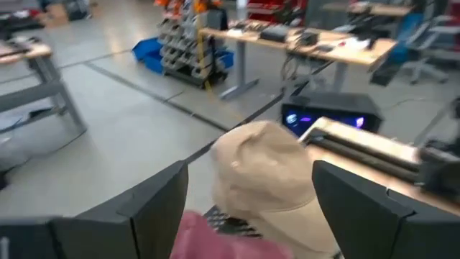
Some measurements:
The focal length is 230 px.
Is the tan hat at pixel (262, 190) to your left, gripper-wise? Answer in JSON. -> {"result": false}
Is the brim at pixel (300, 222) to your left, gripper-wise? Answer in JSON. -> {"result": false}
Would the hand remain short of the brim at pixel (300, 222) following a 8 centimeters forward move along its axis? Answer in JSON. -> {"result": true}
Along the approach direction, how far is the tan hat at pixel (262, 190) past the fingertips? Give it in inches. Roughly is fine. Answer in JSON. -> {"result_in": 8}
